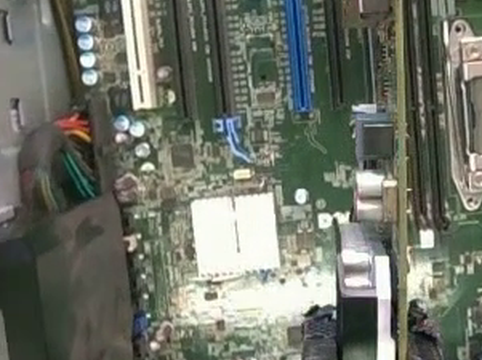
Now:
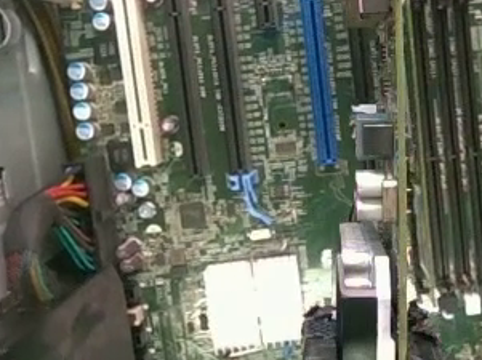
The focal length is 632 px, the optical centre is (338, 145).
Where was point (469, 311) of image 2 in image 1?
[424, 245]
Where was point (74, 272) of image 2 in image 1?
[78, 197]
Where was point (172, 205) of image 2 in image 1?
[164, 146]
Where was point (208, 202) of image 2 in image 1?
[196, 144]
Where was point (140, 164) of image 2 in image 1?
[137, 106]
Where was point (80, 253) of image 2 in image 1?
[84, 182]
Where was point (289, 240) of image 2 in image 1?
[266, 179]
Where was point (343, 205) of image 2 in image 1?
[315, 151]
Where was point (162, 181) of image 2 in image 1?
[156, 124]
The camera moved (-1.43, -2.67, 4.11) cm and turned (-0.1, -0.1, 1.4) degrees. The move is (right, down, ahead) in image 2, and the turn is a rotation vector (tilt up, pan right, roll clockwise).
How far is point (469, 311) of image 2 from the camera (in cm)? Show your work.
Match in image 1: (424, 245)
Lens distortion: small
Without the rotation = (424, 245) rotated by (0.1, 0.1, -1.4) degrees = (428, 242)
Disparity in y = 242 - 311 = -69 px
Pixels from centre = 242 - 145 = 97 px
Depth = (focal length * move down - pixels from centre * move ahead) / disparity = (632 * (-2.67) - 97 * 4.11) / (-69) = (-1687.44 - 398.67) / (-69) = -2086.11 / (-69) = 30.2 cm
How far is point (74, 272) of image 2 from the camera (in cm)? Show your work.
Match in image 1: (78, 197)
Lens distortion: small
Without the rotation = (78, 197) rotated by (0.1, 0.1, -1.4) degrees = (81, 202)
Disparity in y = 202 - 272 = -70 px
Pixels from centre = 202 - 145 = 57 px
Depth = (focal length * move down - pixels from centre * move ahead) / disparity = (632 * (-2.67) - 57 * 4.11) / (-70) = (-1687.44 - 234.27) / (-70) = -1921.71 / (-70) = 27.5 cm
